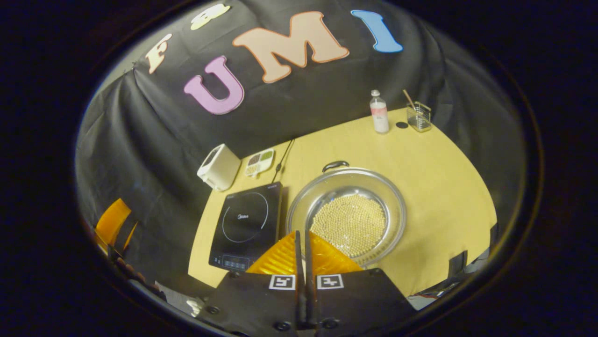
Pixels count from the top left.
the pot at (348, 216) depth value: 352 mm
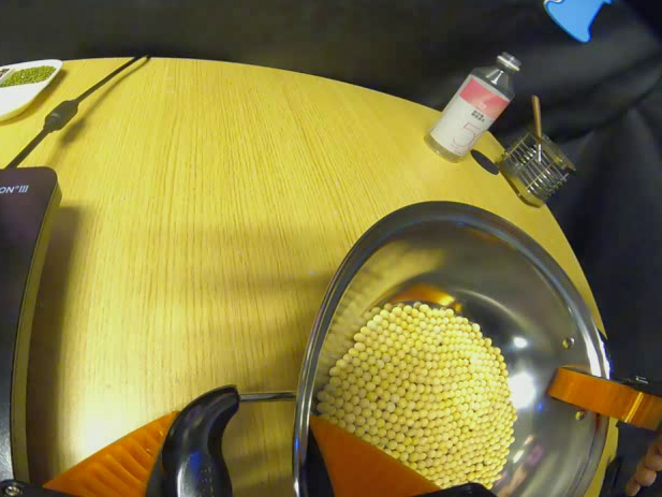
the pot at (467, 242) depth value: 199 mm
